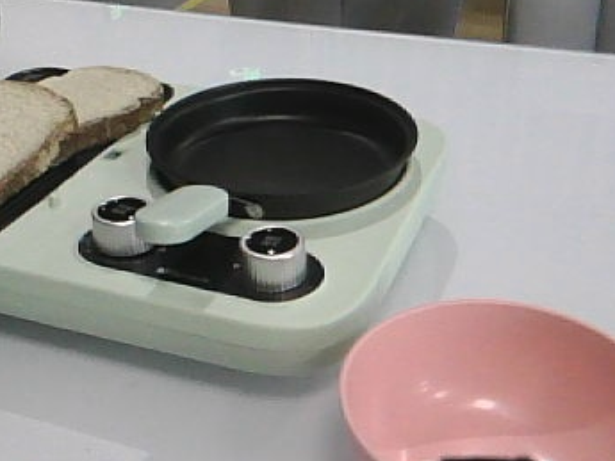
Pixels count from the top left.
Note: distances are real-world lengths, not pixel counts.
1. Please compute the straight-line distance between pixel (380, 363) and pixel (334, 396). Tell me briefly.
Roughly 2.4 in.
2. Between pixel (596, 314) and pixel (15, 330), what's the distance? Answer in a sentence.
They're about 13.0 in apart.
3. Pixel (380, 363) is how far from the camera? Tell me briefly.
Roughly 15.4 in from the viewpoint.
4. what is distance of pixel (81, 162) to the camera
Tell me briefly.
About 21.4 in.
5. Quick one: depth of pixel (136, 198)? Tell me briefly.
Looks like 18.0 in.
